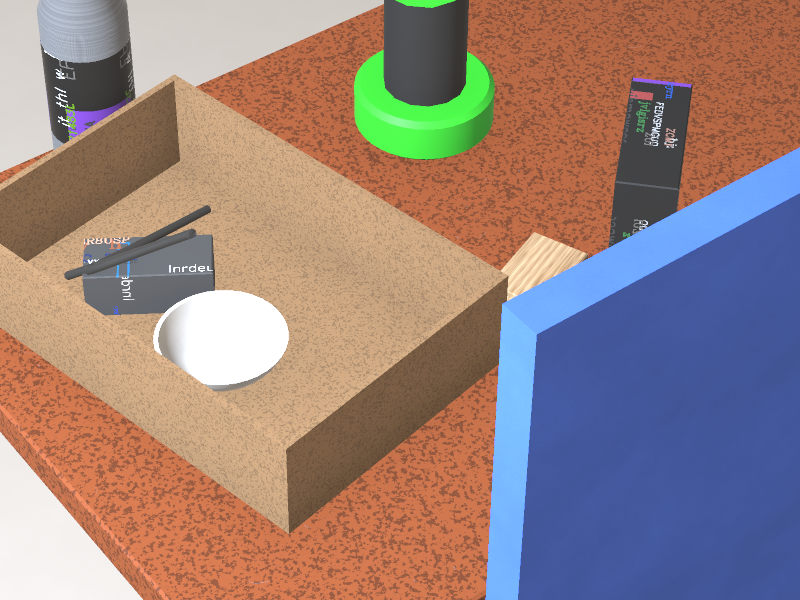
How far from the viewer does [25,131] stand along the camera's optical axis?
3064mm

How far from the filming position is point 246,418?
1.353 metres

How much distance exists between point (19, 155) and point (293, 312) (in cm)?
157.9

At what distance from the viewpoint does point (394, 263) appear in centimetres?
151.4

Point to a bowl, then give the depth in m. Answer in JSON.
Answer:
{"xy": [223, 338], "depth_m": 1.497}

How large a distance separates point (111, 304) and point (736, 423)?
0.633m

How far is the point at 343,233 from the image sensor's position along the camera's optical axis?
1.537m

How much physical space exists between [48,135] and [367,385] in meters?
1.764

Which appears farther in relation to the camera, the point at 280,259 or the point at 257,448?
the point at 280,259

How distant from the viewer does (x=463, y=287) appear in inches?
58.07

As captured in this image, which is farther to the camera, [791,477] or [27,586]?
[27,586]

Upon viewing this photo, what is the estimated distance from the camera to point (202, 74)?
3.156 metres

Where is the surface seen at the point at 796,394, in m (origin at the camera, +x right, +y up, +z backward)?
(0.170, -0.041, -0.991)

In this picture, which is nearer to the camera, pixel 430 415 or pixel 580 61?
pixel 430 415

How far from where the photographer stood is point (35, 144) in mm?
3045

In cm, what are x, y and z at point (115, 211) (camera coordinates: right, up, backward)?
(-19.6, 6.1, -159.2)

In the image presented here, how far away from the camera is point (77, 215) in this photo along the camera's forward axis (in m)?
1.572

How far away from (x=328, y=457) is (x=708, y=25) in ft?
1.836
